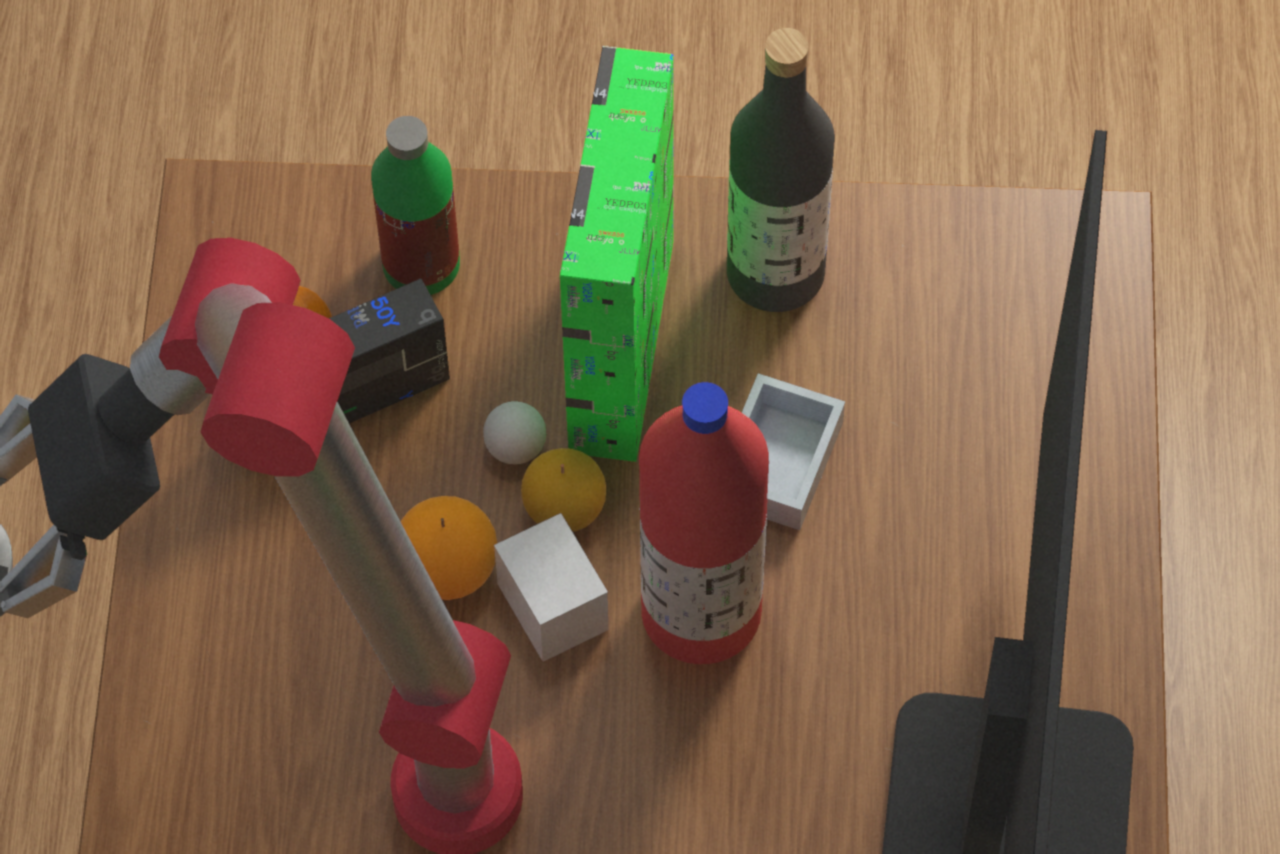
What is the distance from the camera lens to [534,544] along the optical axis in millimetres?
2670

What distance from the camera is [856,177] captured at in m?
3.716

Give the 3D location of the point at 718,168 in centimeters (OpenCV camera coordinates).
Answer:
(7.9, -25.9, 372.2)

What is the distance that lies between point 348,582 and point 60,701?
1203 millimetres

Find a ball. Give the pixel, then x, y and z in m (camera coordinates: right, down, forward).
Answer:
(514, 432), at (-0.092, 0.004, 2.735)

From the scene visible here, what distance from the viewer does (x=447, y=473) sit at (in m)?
2.769

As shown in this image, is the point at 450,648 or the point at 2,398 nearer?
the point at 450,648

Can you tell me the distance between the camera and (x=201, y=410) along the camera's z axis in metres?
2.796

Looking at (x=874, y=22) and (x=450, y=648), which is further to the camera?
(x=874, y=22)

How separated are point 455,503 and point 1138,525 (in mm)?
505

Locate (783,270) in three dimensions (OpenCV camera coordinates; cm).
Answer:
(10.7, -11.7, 278.1)

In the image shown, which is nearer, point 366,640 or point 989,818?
point 989,818

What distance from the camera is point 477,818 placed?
2598mm

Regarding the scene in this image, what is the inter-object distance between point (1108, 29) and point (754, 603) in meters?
1.327

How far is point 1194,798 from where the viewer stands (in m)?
3.391

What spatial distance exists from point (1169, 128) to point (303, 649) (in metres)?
1.379

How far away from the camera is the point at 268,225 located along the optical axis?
287.5 cm

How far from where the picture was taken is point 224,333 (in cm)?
223.2
